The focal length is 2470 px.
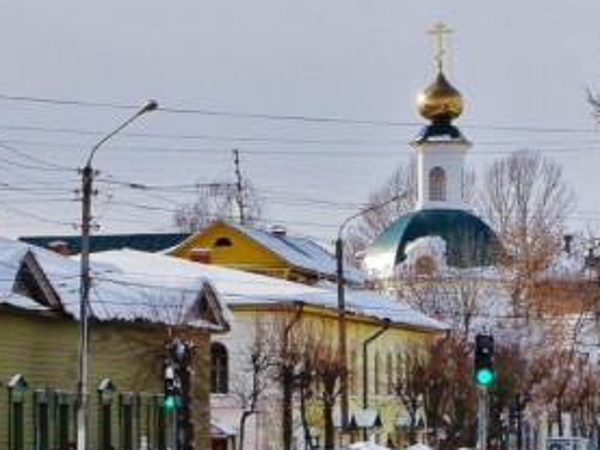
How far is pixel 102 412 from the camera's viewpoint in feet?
245

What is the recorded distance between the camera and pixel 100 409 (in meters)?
74.5

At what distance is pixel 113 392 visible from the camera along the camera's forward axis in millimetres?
75274

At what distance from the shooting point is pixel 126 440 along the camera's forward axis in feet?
255

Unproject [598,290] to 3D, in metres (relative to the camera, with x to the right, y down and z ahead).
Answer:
(8.60, 1.90, 70.86)

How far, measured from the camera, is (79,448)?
195ft

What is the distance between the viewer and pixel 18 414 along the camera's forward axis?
67.4 metres

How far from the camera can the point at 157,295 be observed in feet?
257

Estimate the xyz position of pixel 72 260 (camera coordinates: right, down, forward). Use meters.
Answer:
(-7.23, 1.14, 79.29)

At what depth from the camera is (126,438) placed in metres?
77.6

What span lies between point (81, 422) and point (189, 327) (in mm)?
20442

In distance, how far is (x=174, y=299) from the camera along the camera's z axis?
77.8m

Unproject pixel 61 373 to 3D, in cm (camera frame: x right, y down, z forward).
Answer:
(-678, 423, 7097)
